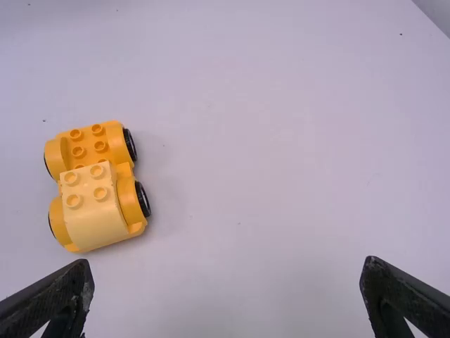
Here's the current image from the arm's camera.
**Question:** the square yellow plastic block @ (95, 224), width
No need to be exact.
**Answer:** 3 centimetres

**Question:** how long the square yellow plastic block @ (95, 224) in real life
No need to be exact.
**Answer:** 5 centimetres

